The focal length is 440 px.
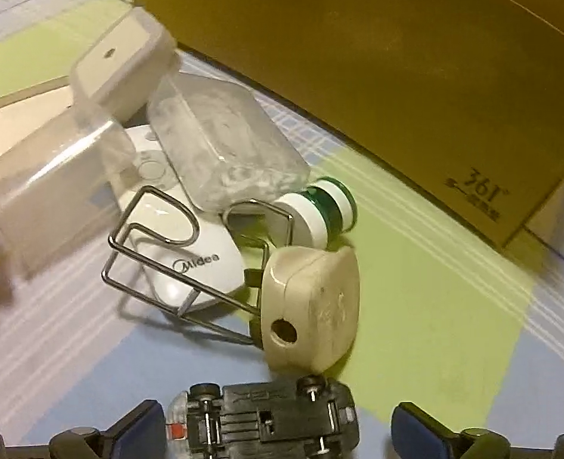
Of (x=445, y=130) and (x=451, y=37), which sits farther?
(x=445, y=130)

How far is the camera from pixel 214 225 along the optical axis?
197 mm

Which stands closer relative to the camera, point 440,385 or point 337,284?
point 337,284

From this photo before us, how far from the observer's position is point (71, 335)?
0.544 ft

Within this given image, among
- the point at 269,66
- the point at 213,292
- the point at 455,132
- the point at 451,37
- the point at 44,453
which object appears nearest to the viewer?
the point at 44,453

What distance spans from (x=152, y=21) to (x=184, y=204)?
4.47 inches

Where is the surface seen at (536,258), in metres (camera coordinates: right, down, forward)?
(0.160, 0.013, 0.249)

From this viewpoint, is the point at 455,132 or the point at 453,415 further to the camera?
the point at 455,132

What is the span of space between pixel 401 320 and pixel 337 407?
70mm

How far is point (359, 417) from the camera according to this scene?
16.7 cm

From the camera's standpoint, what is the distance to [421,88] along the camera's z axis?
21.9 centimetres

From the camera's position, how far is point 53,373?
0.15 m

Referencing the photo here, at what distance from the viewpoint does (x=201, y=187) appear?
196 millimetres

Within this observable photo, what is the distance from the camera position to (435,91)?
0.21m

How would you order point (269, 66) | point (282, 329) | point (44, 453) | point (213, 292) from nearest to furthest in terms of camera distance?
point (44, 453), point (282, 329), point (213, 292), point (269, 66)

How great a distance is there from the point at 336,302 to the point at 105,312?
97 millimetres

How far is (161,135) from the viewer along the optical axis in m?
0.22

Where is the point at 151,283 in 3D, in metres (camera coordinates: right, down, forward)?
(-0.054, 0.021, 0.177)

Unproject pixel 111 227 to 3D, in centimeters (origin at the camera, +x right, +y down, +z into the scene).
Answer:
(-8.1, -0.3, 20.3)

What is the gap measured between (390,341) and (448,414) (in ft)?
0.14

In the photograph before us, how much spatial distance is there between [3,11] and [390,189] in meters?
0.41

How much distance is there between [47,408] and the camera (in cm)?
14.4

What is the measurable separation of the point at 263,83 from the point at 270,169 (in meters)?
0.11
